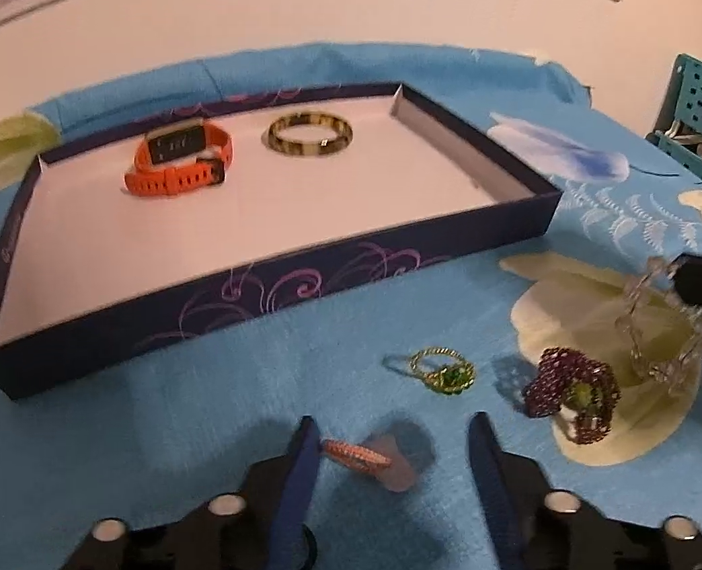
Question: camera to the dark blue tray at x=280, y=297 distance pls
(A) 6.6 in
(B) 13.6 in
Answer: (A) 6.6 in

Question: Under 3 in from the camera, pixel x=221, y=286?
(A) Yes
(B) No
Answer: (B) No

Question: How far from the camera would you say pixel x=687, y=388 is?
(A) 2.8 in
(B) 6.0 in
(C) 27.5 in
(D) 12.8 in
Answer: (B) 6.0 in

